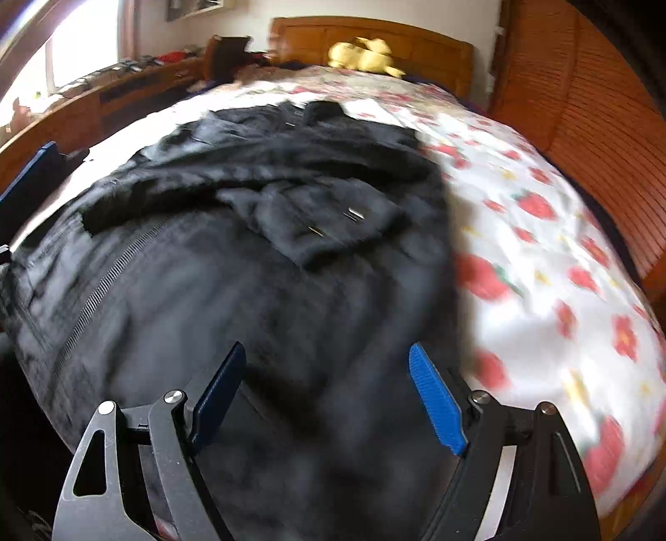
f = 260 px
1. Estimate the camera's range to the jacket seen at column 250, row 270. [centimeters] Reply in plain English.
The jacket seen at column 250, row 270 appears at a camera distance of 16.5 cm.
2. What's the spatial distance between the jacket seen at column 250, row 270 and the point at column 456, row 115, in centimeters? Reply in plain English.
From the jacket seen at column 250, row 270 to the point at column 456, row 115 it is 83.0 cm.
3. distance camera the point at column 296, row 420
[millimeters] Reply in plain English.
The point at column 296, row 420 lies at roughly 100 mm from the camera.
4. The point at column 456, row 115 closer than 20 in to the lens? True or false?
false
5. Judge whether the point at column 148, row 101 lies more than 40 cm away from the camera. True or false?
true
